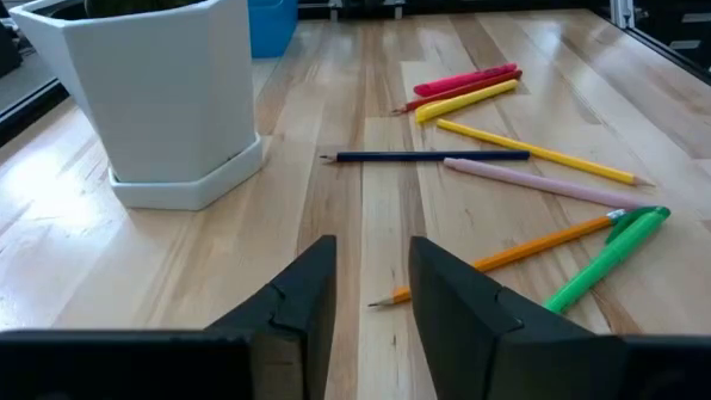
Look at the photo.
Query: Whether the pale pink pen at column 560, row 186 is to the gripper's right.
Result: yes
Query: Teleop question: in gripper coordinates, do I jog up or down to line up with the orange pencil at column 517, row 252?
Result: down
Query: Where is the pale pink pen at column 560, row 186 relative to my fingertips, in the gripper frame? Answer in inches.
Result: 6.0 right; 1.7 down; 6.9 forward
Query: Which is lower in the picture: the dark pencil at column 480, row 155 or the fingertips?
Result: the fingertips
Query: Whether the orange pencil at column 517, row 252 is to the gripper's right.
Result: yes
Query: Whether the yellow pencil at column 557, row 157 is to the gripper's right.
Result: yes
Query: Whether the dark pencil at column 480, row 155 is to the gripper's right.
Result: yes
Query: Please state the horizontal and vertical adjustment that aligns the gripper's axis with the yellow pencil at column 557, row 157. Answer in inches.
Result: 6.5 right; 1.1 down
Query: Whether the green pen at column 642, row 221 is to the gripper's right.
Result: yes
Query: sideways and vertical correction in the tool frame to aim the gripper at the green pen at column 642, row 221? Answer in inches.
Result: 7.2 right; 1.9 down
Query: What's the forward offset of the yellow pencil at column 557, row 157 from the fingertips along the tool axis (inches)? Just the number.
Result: 8.3
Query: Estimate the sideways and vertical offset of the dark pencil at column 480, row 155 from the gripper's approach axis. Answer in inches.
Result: 4.1 right; 1.2 down
